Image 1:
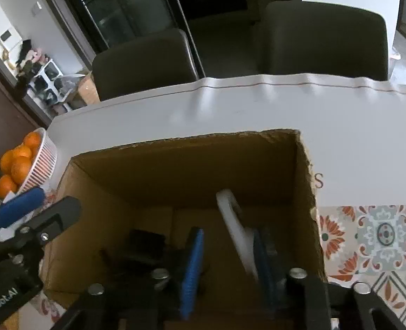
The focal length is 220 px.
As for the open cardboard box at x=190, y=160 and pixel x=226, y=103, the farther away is pixel x=226, y=103.
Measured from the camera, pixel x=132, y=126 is 0.473 m away.
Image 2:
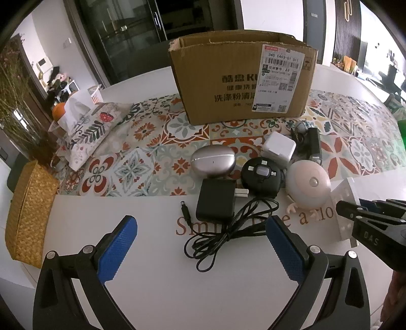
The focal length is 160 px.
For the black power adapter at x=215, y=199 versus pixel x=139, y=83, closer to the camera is the black power adapter at x=215, y=199.
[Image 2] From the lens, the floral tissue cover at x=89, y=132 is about 0.286 m away.
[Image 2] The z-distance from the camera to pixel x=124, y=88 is 0.514 m.
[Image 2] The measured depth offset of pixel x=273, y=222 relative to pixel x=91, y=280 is 0.054 m.
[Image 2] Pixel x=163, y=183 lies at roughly 0.234 m from the camera.
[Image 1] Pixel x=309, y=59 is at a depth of 0.507 m.
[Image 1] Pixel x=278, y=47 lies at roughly 0.527 m from the camera.
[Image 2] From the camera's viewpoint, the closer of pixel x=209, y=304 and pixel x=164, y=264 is pixel x=209, y=304.
